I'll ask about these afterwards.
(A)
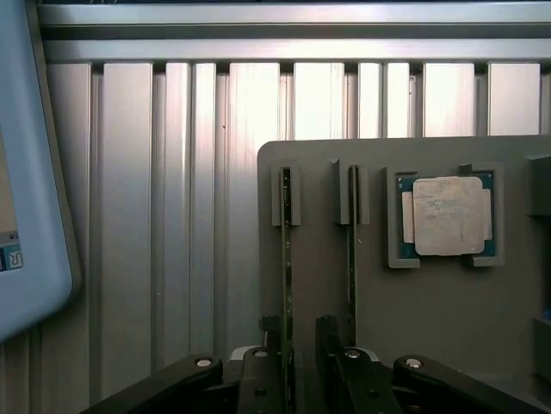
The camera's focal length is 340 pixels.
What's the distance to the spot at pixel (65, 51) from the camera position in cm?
21.3
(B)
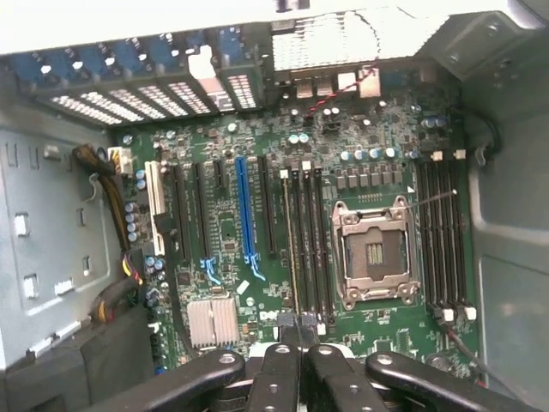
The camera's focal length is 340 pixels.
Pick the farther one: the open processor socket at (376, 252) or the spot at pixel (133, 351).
open processor socket at (376, 252)
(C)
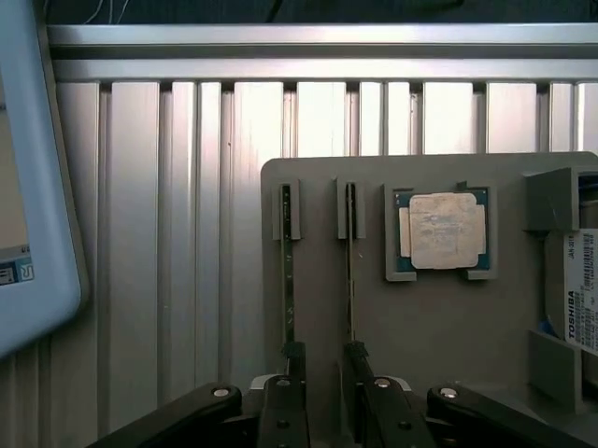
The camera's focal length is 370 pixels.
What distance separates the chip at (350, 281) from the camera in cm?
19.9
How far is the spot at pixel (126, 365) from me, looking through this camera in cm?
23.5
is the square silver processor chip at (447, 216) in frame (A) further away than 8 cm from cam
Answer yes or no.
Yes
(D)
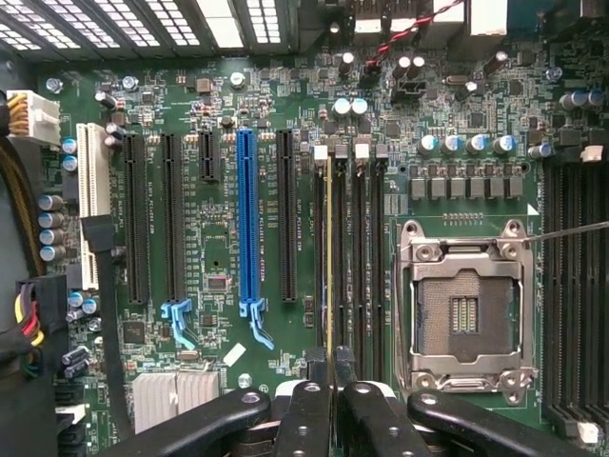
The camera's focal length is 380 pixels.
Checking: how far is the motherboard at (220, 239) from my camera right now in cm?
20.5
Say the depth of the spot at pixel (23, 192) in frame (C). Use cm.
20.3
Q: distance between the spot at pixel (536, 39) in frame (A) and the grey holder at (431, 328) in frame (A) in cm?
18.8
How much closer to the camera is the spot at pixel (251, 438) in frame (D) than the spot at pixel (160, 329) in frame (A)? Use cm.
11.8
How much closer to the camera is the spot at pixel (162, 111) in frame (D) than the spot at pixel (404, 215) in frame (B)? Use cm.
10.8
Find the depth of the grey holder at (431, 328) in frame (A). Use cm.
19.9
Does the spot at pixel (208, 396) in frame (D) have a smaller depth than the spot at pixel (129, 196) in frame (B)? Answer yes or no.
Yes
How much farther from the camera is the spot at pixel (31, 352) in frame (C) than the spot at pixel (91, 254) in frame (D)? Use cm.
4.7
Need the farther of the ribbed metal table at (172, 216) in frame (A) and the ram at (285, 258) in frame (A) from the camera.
ribbed metal table
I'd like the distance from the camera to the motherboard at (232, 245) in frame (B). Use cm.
31.8
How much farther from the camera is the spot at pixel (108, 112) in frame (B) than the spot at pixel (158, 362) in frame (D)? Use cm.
6.1
